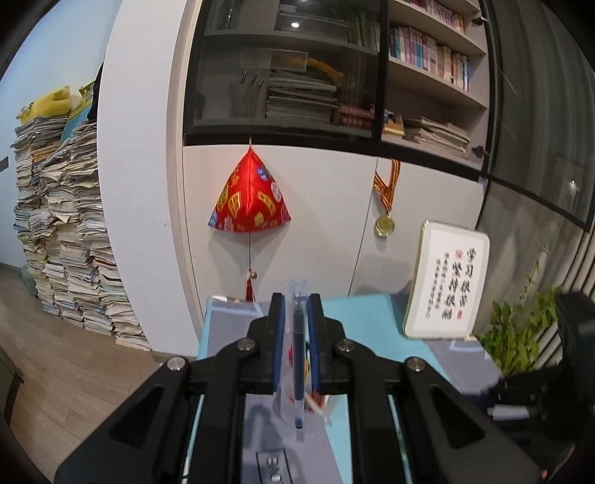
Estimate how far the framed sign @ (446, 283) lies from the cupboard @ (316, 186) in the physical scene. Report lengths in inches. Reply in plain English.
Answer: It comes to 15.9 inches.
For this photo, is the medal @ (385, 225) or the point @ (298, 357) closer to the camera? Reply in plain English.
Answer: Closer: the point @ (298, 357)
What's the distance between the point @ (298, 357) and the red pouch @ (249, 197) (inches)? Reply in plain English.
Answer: Straight line: 14.4 inches.
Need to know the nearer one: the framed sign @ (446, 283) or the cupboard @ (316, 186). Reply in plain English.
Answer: It looks like the framed sign is nearer.
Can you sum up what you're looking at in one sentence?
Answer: I see a desk with a blue and grey surface in front of white cupboards and bookshelves, with my black gripper reaching in from below.
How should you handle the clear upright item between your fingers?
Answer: Gently, keeping it upright.
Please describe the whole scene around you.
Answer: This is a room with a desk against a wall of white cupboards, with dark-framed glass doors and book-filled shelves above. A shiny red hanging ornament and a medal on a striped ribbon hang on the cupboard fronts, and a framed piece of Chinese writing stands on the desk near a leafy green plant. On the left, tall stacks of paper are piled on the wooden floor.
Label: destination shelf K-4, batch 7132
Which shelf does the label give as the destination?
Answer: Shelf K-4
